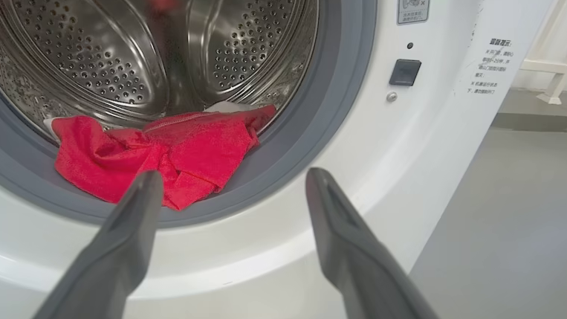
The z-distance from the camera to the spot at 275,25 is 62.6 centimetres.
